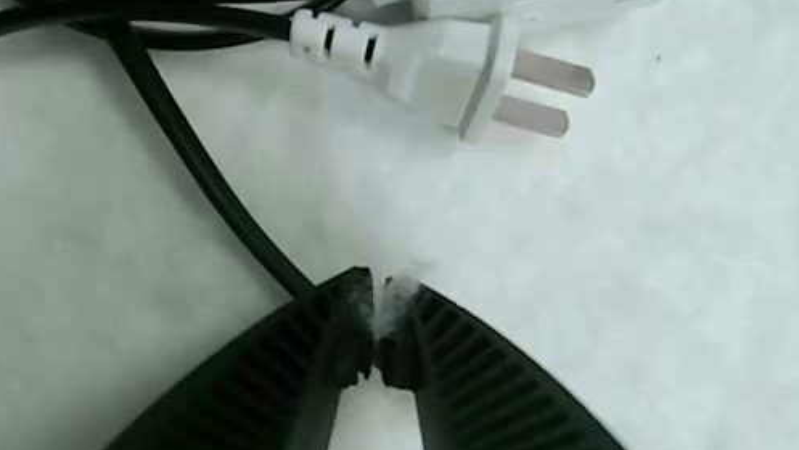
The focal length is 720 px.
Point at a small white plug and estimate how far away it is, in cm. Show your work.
Location: (449, 68)
Endpoints: (439, 121), (443, 20)
Span in pixels = √((443 - 439)² + (121 - 20)²) = 101 px
Physical span ≈ 1.8 cm
Distance = focal length × physical span / span in pixels = 720 × 1.8 / 101 = 12.8 cm
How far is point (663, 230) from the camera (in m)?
0.144
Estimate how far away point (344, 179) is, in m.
0.140
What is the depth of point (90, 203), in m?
0.136
